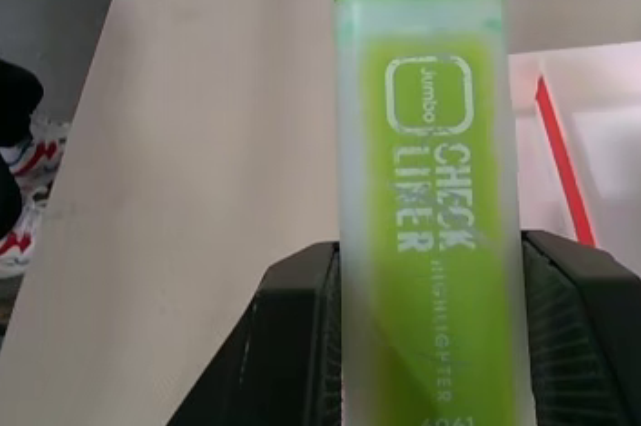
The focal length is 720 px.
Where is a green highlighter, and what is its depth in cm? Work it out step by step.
Pixel: (433, 274)
Opposite edges: (340, 189), (515, 182)
Size in pixels = √((515 − 340)² + (189 − 182)²) = 175 px
Real size ≈ 2.2 cm
Distance from the camera = focal length × real size / size in pixels = 720 × 2.2 / 175 = 9.1 cm
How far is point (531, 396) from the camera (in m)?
0.09
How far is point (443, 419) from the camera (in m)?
0.09
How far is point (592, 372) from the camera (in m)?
0.07
